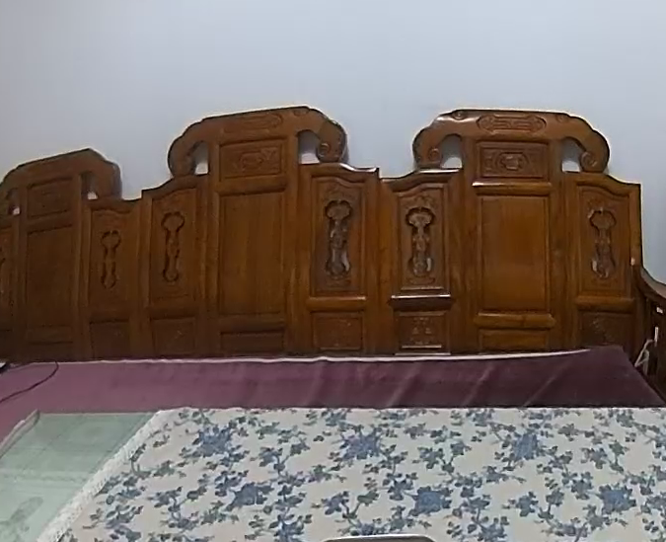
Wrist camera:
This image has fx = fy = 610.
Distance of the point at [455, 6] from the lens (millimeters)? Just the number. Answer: 1567
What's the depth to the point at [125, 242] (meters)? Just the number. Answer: 1.774
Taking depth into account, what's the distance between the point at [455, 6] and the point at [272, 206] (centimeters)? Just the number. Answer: 75.0
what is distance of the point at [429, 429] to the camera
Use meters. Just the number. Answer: 0.874
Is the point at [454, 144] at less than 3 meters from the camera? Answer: yes
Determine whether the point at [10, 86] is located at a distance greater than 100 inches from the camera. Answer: no
